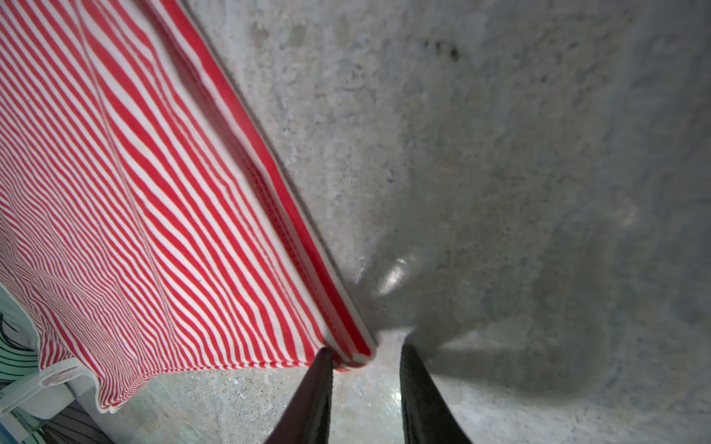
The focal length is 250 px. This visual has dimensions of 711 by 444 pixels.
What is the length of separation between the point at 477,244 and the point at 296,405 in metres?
0.065

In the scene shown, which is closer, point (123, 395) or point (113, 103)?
point (113, 103)

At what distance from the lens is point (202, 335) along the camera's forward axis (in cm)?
15.0

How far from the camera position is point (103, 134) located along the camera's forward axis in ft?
0.381

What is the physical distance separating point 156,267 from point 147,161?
0.215 ft

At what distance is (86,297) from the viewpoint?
0.705ft

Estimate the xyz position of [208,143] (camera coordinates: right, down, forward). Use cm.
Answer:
(-5.7, -2.6, 9.1)

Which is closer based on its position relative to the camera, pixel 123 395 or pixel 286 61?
pixel 286 61

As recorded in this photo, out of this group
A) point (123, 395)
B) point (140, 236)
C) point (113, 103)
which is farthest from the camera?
point (123, 395)

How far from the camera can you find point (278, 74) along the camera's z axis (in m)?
0.074

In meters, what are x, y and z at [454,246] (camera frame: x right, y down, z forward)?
(0.026, 0.008, 0.072)

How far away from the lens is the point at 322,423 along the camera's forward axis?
7.8cm

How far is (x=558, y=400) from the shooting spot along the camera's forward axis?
3.06 inches

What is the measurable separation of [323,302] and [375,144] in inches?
2.40

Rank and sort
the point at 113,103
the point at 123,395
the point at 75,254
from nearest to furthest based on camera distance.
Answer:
the point at 113,103, the point at 75,254, the point at 123,395

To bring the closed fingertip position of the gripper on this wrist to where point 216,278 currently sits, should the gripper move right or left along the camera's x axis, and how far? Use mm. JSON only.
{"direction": "left", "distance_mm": 71}

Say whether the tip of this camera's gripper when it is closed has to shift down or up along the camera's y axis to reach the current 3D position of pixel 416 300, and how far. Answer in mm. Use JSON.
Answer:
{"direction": "up", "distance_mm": 24}

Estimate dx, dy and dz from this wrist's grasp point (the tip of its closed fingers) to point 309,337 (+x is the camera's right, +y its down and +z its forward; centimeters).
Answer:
(-2.3, -0.2, 1.4)

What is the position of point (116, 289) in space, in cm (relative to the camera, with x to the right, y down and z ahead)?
(-18.0, 4.8, 18.0)

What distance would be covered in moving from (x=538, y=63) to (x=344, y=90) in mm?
45

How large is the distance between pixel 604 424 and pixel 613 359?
2.4 cm

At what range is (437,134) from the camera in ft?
0.207

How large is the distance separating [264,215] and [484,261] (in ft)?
0.249

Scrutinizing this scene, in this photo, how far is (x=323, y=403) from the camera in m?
0.077

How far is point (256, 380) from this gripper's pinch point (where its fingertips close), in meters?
0.097

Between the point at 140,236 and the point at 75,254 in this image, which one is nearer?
the point at 140,236

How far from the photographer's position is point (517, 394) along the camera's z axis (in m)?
0.083
